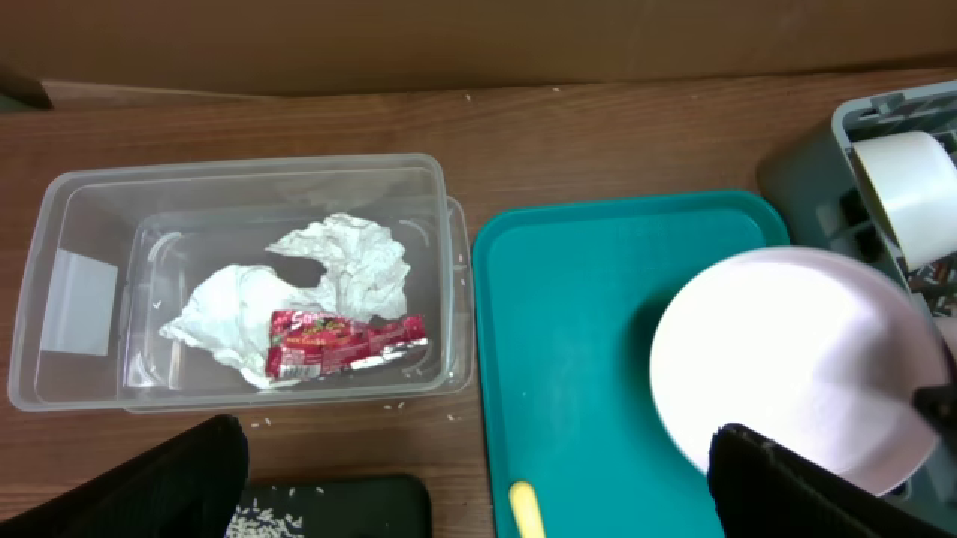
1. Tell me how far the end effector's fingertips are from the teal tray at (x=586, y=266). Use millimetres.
389 mm in a straight line.
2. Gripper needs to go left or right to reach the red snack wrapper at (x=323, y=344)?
Left.
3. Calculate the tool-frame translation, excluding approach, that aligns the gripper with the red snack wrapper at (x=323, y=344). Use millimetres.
To center the red snack wrapper at (x=323, y=344) on the tool axis, the gripper moves 135 mm to the left and 168 mm down.
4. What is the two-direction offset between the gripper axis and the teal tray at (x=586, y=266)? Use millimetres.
Aligning the claw with the teal tray at (x=586, y=266) in the tool frame takes 101 mm to the right and 131 mm down.
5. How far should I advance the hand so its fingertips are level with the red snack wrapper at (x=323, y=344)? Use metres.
The red snack wrapper at (x=323, y=344) is 0.274 m ahead.
